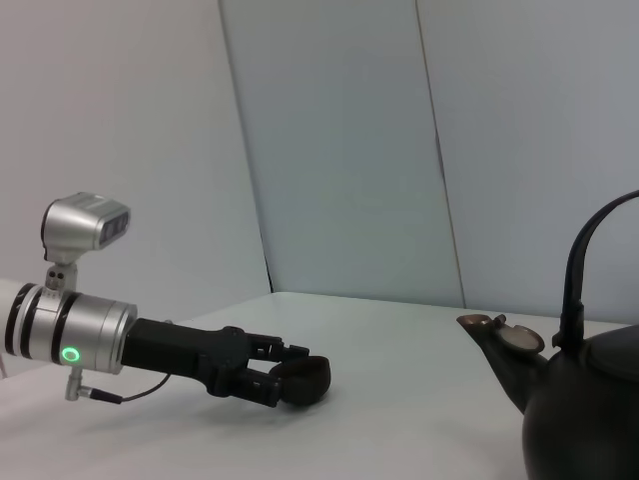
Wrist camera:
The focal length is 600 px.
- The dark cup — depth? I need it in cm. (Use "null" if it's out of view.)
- ~48.8 cm
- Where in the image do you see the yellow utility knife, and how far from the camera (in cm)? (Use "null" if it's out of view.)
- null
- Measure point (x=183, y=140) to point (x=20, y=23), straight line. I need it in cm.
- ~24.8 cm
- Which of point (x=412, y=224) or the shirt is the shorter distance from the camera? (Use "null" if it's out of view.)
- null
